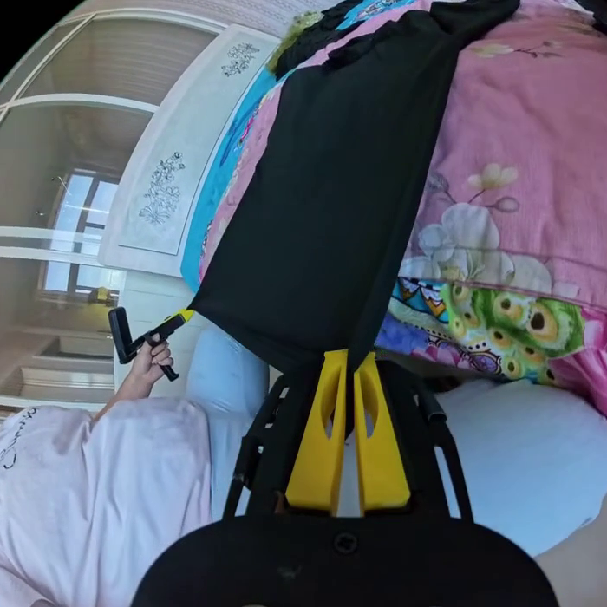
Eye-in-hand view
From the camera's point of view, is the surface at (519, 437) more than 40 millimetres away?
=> Yes
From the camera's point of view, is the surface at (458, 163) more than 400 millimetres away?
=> No
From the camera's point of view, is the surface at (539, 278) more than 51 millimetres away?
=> Yes
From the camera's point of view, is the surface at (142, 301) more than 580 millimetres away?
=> Yes
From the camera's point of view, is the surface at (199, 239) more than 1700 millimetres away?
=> No
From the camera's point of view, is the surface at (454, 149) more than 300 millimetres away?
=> No
